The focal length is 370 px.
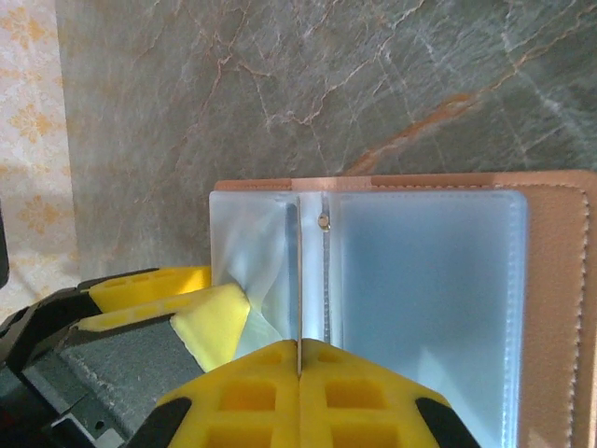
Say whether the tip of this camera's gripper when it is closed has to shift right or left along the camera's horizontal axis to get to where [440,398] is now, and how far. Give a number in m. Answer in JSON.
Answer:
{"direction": "right", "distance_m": 0.024}

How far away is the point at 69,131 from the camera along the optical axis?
0.498m

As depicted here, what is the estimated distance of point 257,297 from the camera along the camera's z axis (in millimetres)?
156

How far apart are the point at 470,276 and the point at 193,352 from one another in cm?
9.7

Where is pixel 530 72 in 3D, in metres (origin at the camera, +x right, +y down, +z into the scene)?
(0.053, -0.034, 0.083)

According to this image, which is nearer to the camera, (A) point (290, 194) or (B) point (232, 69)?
(A) point (290, 194)

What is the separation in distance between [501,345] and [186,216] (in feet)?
0.627

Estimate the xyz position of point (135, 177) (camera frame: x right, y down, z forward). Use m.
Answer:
(-0.138, -0.036, 0.301)

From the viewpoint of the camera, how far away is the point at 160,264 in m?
0.274

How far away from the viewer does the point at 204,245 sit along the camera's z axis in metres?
0.215

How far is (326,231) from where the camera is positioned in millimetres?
131

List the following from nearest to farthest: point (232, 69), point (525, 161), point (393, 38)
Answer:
1. point (525, 161)
2. point (393, 38)
3. point (232, 69)

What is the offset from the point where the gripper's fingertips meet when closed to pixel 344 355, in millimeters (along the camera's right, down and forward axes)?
(9, -5, -13)

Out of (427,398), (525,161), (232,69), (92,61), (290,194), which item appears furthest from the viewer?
(92,61)

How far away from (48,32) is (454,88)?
699 mm

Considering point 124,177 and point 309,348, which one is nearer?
point 309,348

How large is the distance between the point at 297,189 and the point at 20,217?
1.931 ft

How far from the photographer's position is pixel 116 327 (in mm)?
127

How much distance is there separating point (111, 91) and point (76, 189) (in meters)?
0.216

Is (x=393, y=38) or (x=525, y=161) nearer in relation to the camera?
(x=525, y=161)

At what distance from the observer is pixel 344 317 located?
0.128m

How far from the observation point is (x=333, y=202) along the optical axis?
129mm

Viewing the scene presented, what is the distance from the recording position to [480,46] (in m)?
0.091

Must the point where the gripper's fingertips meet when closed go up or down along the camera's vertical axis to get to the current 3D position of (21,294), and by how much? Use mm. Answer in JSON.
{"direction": "down", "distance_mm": 78}

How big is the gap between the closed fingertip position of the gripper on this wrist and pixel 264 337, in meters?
0.065

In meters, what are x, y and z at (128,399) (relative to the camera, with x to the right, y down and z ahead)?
(-0.060, 0.061, 0.124)

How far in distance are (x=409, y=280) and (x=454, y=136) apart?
42 mm
